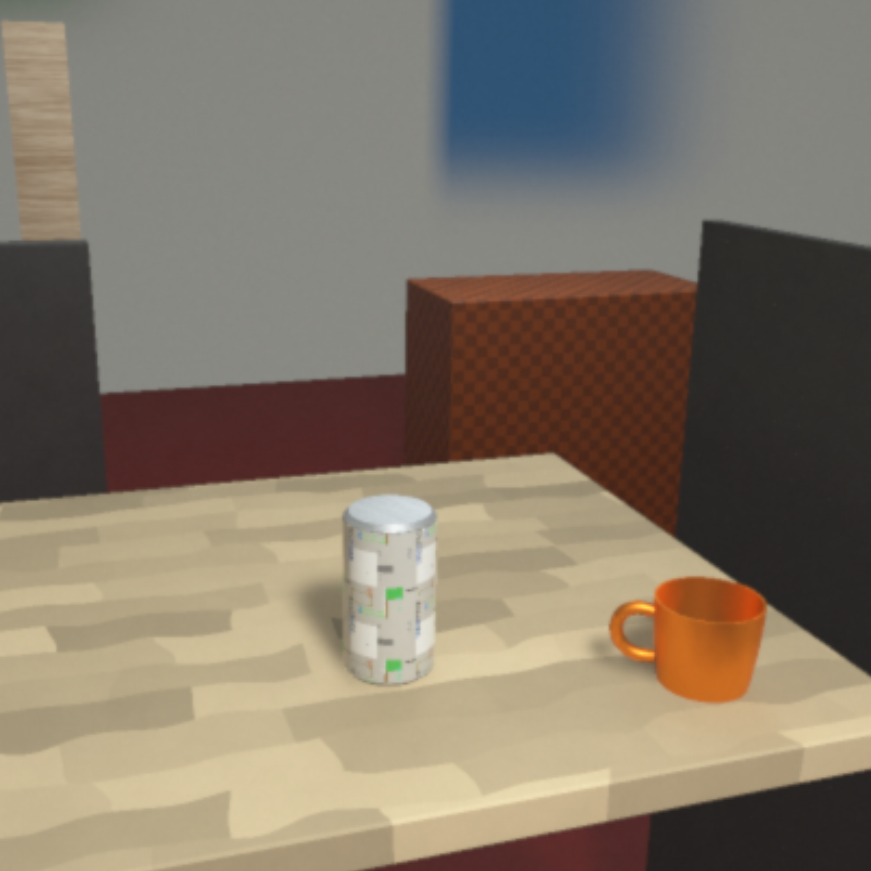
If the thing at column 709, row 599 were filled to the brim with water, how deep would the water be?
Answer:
2.3 in
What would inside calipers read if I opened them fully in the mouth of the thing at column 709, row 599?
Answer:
2.9 in
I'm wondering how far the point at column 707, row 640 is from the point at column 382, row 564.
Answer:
8.8 in
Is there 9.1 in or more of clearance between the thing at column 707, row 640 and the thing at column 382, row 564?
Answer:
Nope
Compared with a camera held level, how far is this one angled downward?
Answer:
17°
